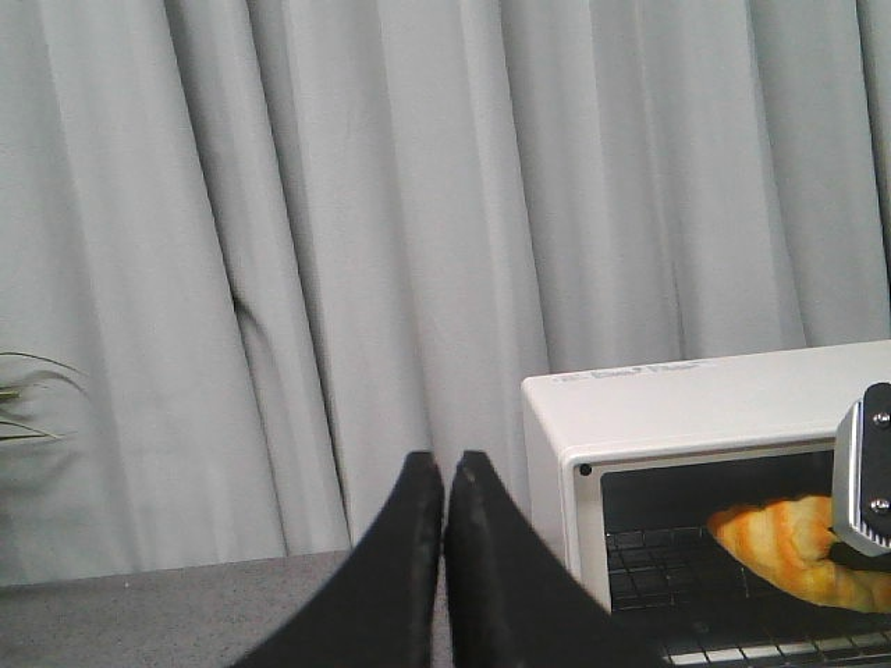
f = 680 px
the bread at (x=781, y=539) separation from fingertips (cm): 40.4
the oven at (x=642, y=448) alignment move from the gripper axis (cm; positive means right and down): 13.0, 16.8
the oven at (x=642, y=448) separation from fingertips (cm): 35.3
